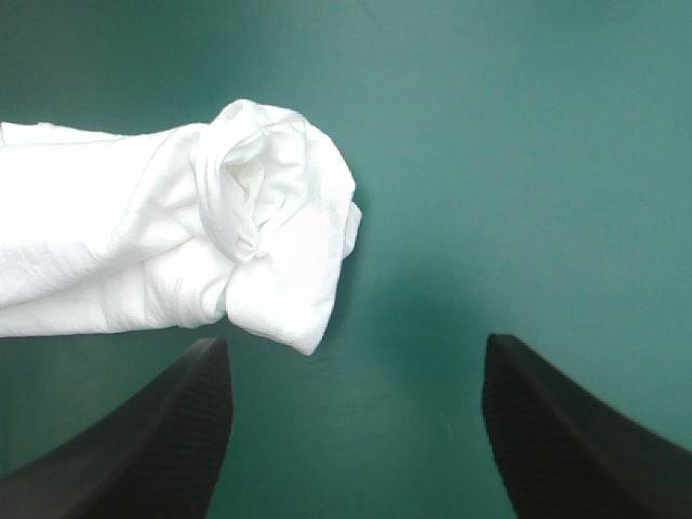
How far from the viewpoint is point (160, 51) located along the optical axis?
308mm

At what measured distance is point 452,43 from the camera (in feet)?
0.938

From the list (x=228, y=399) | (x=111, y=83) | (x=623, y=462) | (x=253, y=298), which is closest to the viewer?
(x=623, y=462)

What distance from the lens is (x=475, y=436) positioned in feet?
0.879

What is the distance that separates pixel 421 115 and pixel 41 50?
0.226m

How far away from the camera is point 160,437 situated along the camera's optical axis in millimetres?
83

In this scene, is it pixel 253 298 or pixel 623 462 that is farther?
pixel 253 298

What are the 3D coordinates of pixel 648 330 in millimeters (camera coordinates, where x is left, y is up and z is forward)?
(-146, -46, 260)

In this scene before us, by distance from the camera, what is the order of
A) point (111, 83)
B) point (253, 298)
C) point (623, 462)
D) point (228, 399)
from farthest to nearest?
1. point (111, 83)
2. point (253, 298)
3. point (228, 399)
4. point (623, 462)

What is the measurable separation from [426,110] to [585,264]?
11.2 cm

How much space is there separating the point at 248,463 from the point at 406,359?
9.9 centimetres

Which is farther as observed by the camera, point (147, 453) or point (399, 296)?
point (399, 296)

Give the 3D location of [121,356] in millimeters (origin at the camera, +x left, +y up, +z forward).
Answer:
(122, -66, 294)

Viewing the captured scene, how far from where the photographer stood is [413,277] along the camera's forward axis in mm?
278

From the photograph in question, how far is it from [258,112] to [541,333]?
6.79 inches

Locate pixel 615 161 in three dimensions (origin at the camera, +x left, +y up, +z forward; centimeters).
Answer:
(-13.5, 3.6, 26.9)

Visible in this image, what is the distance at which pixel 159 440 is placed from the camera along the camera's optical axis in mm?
83

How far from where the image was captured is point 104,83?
0.310m

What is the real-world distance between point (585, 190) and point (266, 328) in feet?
0.562

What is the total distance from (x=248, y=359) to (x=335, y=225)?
0.296ft

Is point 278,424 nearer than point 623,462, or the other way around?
point 623,462

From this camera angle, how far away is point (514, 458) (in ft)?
0.338

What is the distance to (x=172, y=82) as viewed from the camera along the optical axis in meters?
0.305
